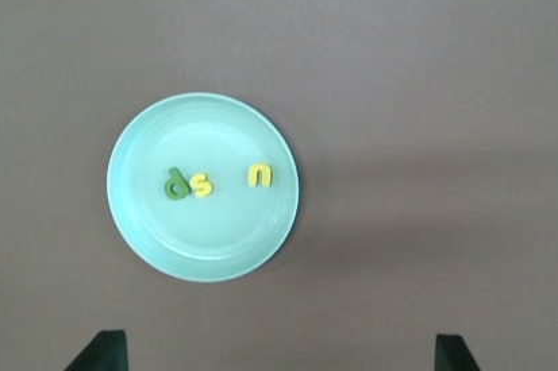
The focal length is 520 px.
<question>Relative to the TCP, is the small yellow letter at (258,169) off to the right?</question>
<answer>no</answer>
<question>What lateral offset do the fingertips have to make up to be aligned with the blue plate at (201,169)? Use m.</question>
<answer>My estimate is 0.111 m to the left.</answer>
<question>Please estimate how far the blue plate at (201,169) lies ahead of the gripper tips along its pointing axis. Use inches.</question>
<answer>It's 15.5 in.</answer>
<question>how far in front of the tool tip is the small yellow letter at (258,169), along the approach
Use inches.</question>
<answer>About 15.3 in along the axis.</answer>
